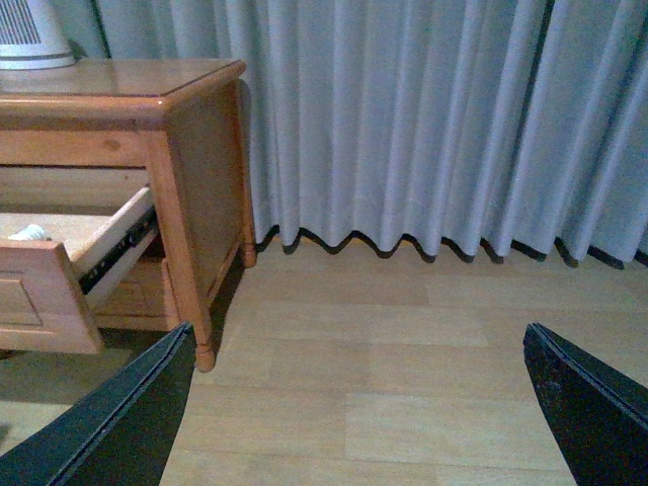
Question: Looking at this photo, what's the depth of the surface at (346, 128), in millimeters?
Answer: 921 mm

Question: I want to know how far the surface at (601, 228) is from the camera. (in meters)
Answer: 1.051 m

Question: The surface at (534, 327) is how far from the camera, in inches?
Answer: 3.8 in

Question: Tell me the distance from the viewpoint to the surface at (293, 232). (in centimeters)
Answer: 107.7 cm

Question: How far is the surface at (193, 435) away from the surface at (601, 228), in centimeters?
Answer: 108.4 cm

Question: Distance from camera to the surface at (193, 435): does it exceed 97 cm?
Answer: no

